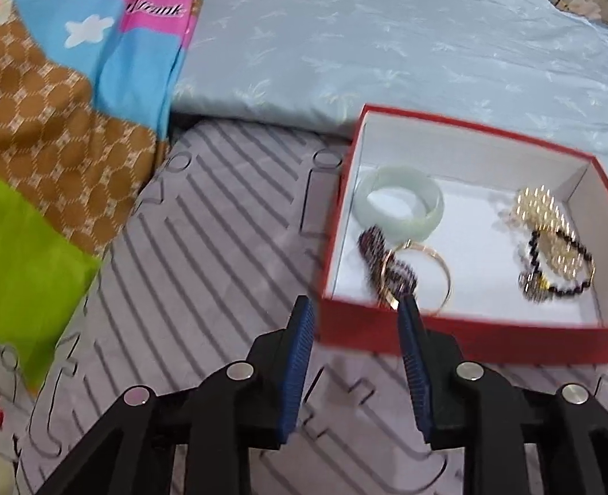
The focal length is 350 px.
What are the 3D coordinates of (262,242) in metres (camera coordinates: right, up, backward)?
(-0.031, 0.003, -0.262)

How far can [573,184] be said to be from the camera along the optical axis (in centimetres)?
26.7

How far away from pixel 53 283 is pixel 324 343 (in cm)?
23.7

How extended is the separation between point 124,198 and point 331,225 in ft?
0.703

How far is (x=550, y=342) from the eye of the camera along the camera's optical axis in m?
0.162

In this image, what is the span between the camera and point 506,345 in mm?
173

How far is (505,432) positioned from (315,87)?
13.39 inches

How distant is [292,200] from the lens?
0.287m

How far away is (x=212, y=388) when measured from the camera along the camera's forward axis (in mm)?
75

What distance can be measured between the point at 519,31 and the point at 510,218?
1.840 feet

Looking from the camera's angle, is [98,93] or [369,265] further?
[98,93]

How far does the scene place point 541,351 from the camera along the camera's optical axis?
17.4 centimetres

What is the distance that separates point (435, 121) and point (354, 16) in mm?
337

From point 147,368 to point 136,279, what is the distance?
6.8 cm

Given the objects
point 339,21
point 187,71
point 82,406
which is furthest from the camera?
point 339,21

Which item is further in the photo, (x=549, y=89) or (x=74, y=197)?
(x=549, y=89)

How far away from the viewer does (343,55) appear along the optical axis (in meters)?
0.377

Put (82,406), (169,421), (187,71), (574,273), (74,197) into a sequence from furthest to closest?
(187,71), (74,197), (574,273), (82,406), (169,421)

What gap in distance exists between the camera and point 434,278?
0.243 metres

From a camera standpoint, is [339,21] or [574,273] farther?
[339,21]

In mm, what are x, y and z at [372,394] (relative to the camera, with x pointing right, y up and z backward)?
(38, -89, -197)

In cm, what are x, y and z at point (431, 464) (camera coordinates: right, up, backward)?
(6.8, -13.0, -16.8)

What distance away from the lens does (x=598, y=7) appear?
0.579 metres
